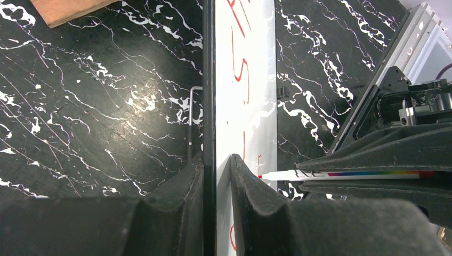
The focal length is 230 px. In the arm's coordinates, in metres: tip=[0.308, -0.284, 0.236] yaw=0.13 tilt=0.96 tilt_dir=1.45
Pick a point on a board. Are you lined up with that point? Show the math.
Board: at (66, 13)
Spot straight below the gripper: (218, 157)
Error right in the picture ≈ -0.145 m
Error up in the picture ≈ 0.179 m
Picture right, in the arm's axes = (cos(yaw), sin(yaw)) = (cos(0.13), sin(0.13)) = (0.992, 0.130)
Picture up, in the arm's axes = (-sin(yaw), cos(yaw)) = (-0.130, 0.992)
Move = error right · picture right + error up · picture up = -0.145 · (0.992, 0.130) + 0.179 · (-0.130, 0.992) = (-0.167, 0.159) m
Goal = tip + move = (0.308, -0.284) + (-0.167, 0.159) = (0.141, -0.125) m
Length of the move = √((-0.167)² + 0.159²) = 0.231 m
Lined up (within 0.02 m)? 0.231 ≥ 0.02, so no
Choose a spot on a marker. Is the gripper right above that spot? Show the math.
Marker: at (292, 175)
Spot straight below the gripper: (218, 157)
Error right in the picture ≈ 0.079 m
Error up in the picture ≈ -0.020 m
Picture right, in the arm's axes = (cos(yaw), sin(yaw)) = (cos(0.13), sin(0.13)) = (0.992, 0.130)
Picture up, in the arm's axes = (-sin(yaw), cos(yaw)) = (-0.130, 0.992)
Move = error right · picture right + error up · picture up = 0.079 · (0.992, 0.130) + (-0.020) · (-0.130, 0.992) = (0.081, -0.010) m
Goal = tip + move = (0.308, -0.284) + (0.081, -0.010) = (0.389, -0.294) m
Length of the move = √(0.081² + (-0.010)²) = 0.082 m
Lined up (within 0.02 m)? 0.082 ≥ 0.02, so no
